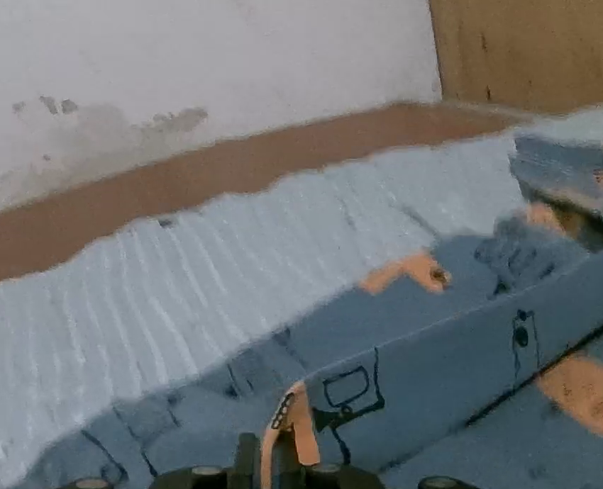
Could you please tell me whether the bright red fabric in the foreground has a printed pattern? The fabric in the foreground is blue rather than red, and it does have a printed pattern.
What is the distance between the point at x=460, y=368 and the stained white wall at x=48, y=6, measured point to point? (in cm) 133.0 cm
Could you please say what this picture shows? A patterned piece of fabric lies over a pale ribbed covering near a wall, with dark gripper parts visible at the bottom edge.
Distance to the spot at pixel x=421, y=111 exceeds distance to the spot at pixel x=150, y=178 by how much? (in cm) 20.7 cm
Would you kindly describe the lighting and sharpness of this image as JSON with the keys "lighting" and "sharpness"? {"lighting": "dim", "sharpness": "soft and slightly blurry"}
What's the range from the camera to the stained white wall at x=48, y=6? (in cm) 112.3 cm
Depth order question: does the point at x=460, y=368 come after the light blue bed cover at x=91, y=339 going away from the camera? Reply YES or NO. NO
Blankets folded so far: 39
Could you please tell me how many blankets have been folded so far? 39 blankets
